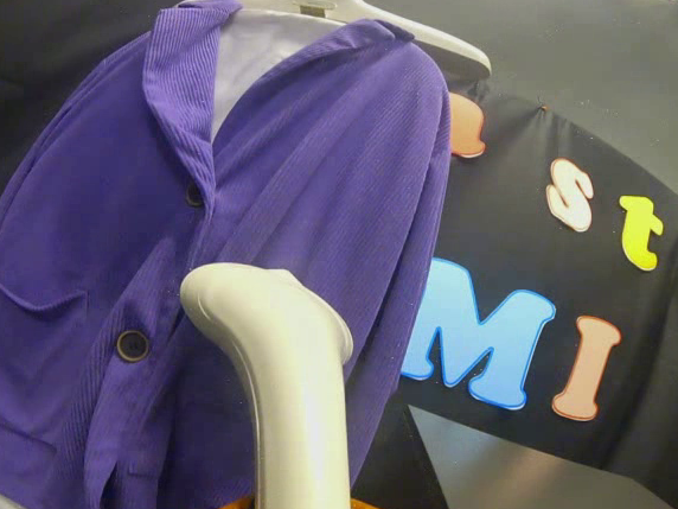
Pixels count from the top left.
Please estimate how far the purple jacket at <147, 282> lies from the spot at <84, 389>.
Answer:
0.086 meters.
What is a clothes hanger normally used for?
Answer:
It is used to hang up clothes so they keep their shape and don't crease.
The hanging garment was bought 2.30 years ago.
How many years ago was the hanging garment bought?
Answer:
The hanging garment was bought 2.30 years ago.
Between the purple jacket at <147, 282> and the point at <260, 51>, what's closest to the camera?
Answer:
The purple jacket.
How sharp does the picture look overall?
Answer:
Slightly soft and grainy
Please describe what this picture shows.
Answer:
A purple corduroy jacket hangs on a pale hanger in front of a dark backdrop with colourful letters, with a curved white object in the foreground.
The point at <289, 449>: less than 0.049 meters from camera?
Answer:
No.
